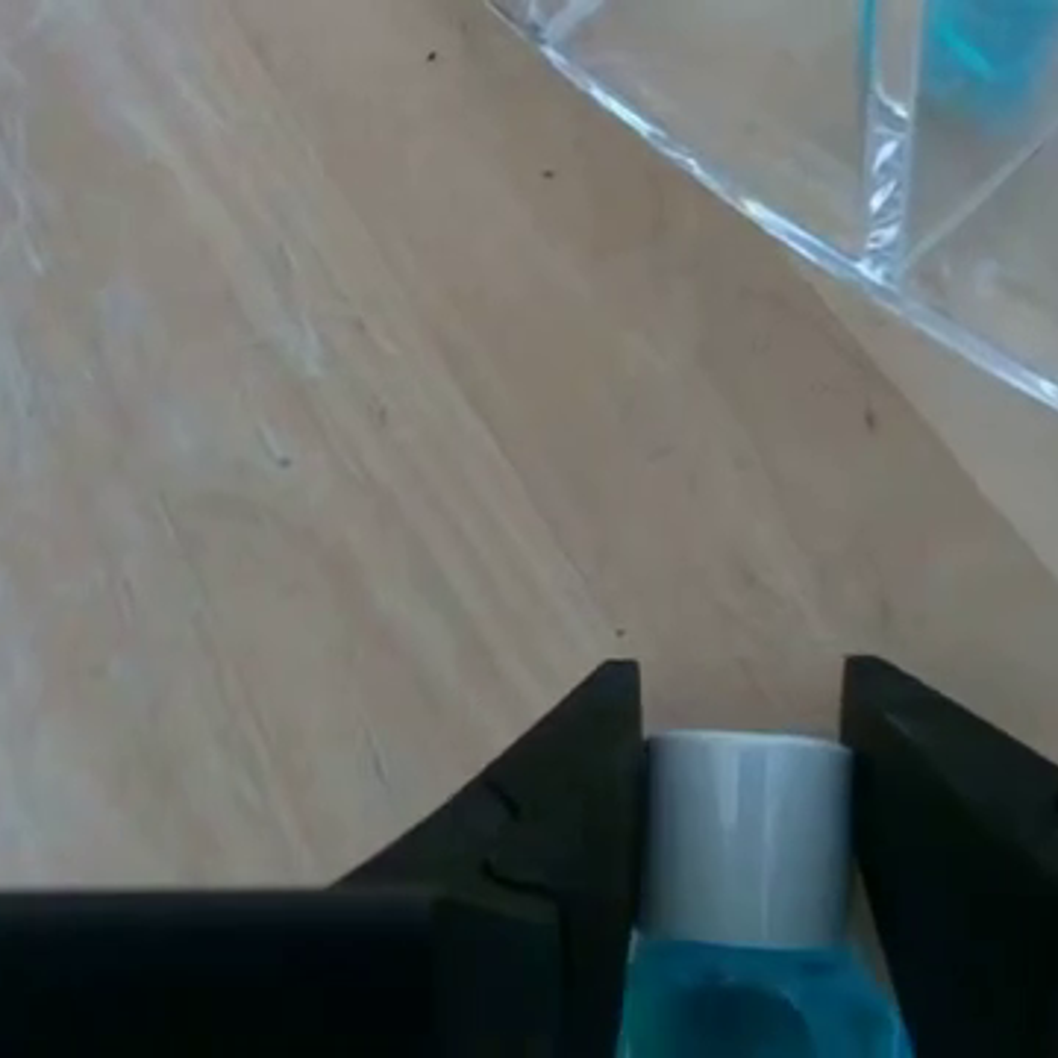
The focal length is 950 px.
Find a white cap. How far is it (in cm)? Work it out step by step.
Location: (747, 792)
Edge pixels: (742, 943), (754, 735)
Apparent span = sqrt((754 - 742)^2 + (943 - 735)^2) = 208 px
Real span ≈ 1.9 cm
Depth = focal length * real span / apparent span = 950 * 1.9 / 208 = 8.7 cm
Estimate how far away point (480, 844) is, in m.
0.064
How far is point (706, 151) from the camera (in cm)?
13.7
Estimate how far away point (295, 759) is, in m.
0.121
